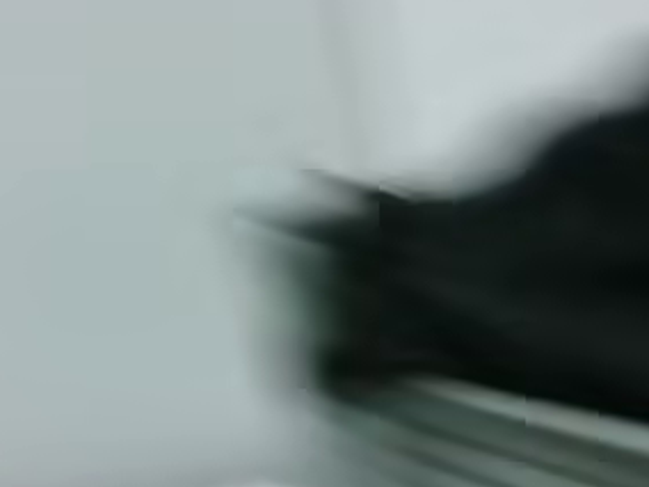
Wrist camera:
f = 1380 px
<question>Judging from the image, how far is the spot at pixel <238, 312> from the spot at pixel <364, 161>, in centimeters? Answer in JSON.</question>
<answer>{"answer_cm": 12.2}</answer>
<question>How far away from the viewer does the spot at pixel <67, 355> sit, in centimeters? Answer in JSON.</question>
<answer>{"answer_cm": 80.3}</answer>
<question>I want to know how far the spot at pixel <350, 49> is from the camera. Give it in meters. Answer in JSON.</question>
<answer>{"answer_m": 0.798}</answer>
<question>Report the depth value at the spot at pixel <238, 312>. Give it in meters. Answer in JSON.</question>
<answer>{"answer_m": 0.838}</answer>
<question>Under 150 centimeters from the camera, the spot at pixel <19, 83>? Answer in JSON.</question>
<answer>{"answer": true}</answer>
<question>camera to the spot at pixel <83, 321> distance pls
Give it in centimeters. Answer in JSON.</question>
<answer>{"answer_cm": 80.4}</answer>
